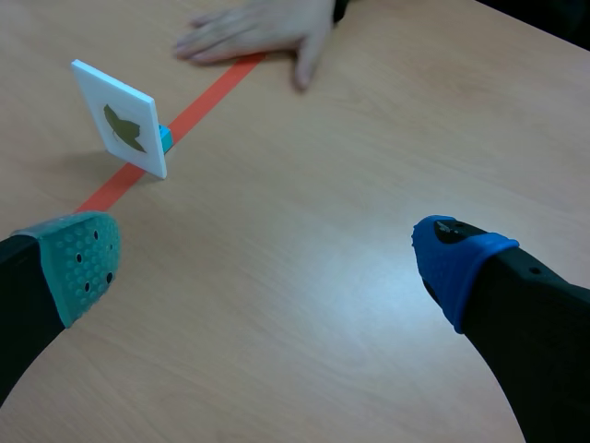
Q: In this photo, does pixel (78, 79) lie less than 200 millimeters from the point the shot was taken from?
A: no
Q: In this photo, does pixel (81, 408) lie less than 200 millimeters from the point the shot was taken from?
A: no
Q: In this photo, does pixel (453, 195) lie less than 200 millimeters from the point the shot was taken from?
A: no
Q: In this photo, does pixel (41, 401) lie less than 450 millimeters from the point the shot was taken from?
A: yes
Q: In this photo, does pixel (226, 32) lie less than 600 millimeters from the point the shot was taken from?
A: yes
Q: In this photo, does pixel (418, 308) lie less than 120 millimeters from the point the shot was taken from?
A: no
